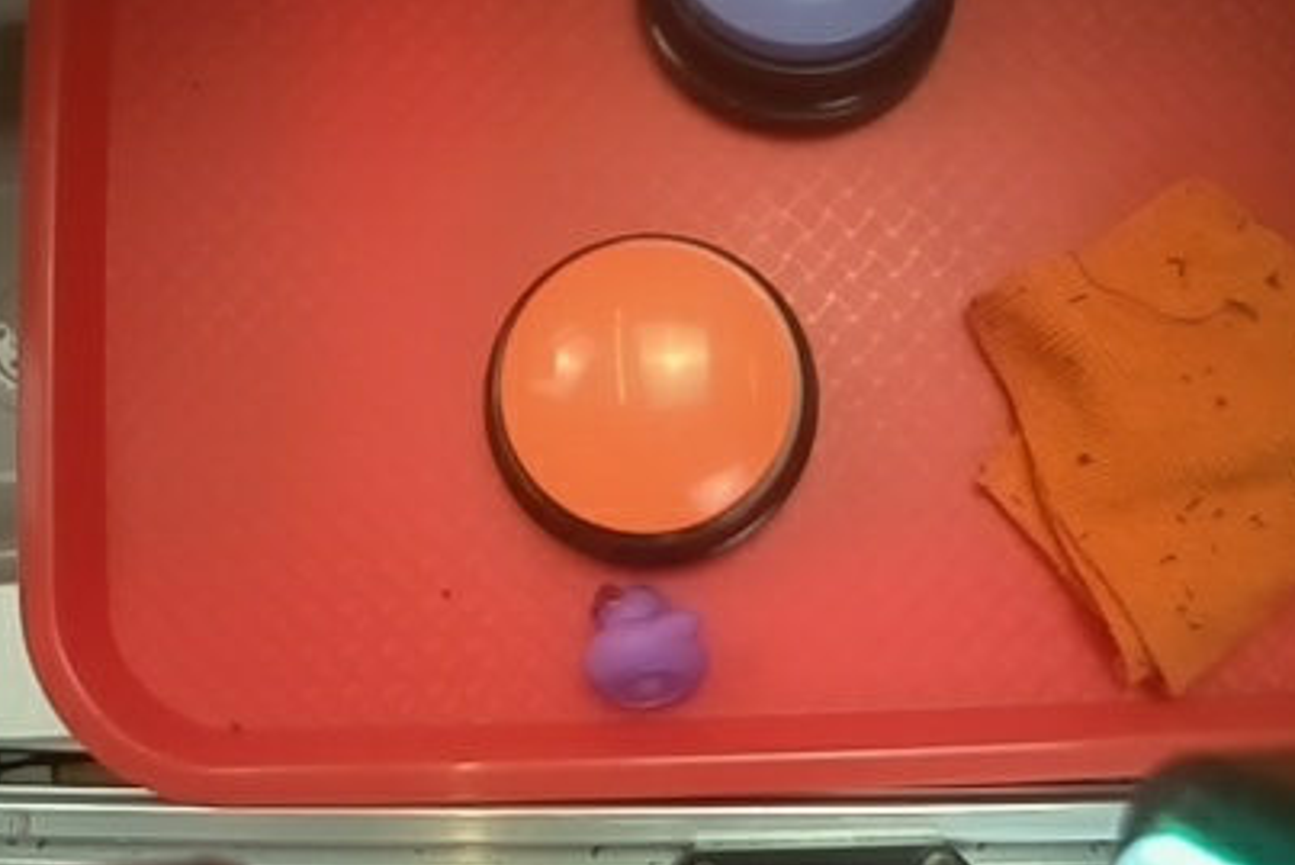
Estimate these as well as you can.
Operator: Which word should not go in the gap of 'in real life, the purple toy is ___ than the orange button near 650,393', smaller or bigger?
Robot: Bigger
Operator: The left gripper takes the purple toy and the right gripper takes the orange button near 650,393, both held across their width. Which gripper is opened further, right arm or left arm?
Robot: Right arm
